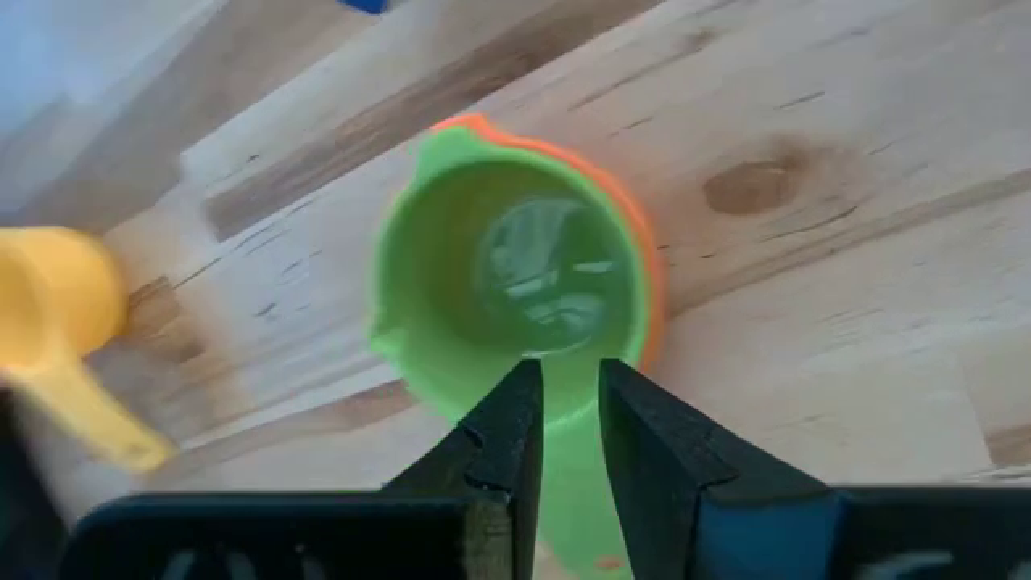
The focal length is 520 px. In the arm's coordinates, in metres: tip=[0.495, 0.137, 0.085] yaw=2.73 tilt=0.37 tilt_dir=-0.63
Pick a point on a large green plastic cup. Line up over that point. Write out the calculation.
Large green plastic cup: at (513, 282)
Spot straight below the gripper: (634, 291)
Error right in the picture ≈ -0.044 m
Error up in the picture ≈ -0.001 m
Picture right, in the arm's axes = (cos(yaw), sin(yaw)) = (cos(2.73), sin(2.73)) = (-0.916, 0.400)
Picture up, in the arm's axes = (-sin(yaw), cos(yaw)) = (-0.400, -0.916)
Move = error right * picture right + error up * picture up = -0.044 * (-0.916, 0.400) + (-0.001) * (-0.400, -0.916) = (0.041, -0.017) m
Target = tip + move = (0.495, 0.137) + (0.041, -0.017) = (0.536, 0.120) m
Distance to move = sqrt(0.041^2 + (-0.017)^2) = 0.044 m
Lined up to begin with (within 0.02 m)? 0.044 >= 0.02, so no
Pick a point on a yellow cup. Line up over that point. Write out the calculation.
Yellow cup: at (62, 295)
Spot straight below the gripper: (634, 291)
Error right in the picture ≈ -0.254 m
Error up in the picture ≈ -0.019 m
Picture right, in the arm's axes = (cos(yaw), sin(yaw)) = (cos(2.73), sin(2.73)) = (-0.916, 0.400)
Picture up, in the arm's axes = (-sin(yaw), cos(yaw)) = (-0.400, -0.916)
Move = error right * picture right + error up * picture up = -0.254 * (-0.916, 0.400) + (-0.019) * (-0.400, -0.916) = (0.240, -0.084) m
Target = tip + move = (0.495, 0.137) + (0.240, -0.084) = (0.735, 0.053) m
Distance to move = sqrt(0.240^2 + (-0.084)^2) = 0.254 m
Lined up to begin with (within 0.02 m)? 0.254 >= 0.02, so no
